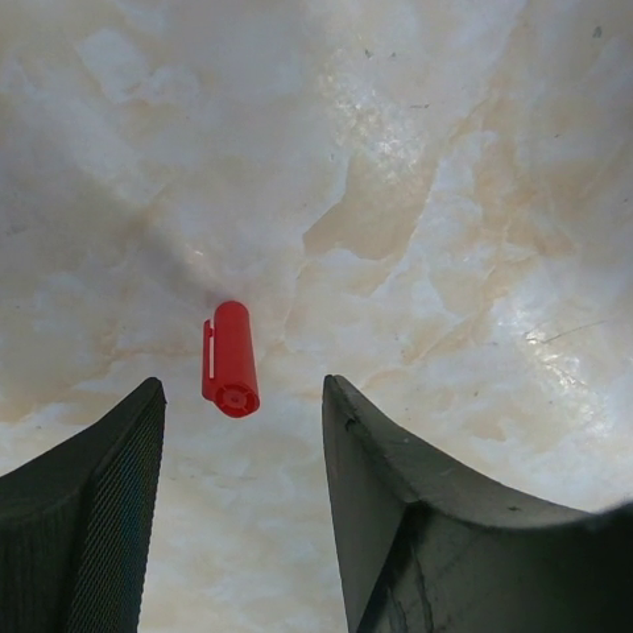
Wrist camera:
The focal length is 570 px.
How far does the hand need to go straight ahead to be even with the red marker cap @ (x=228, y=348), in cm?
1.2 cm.
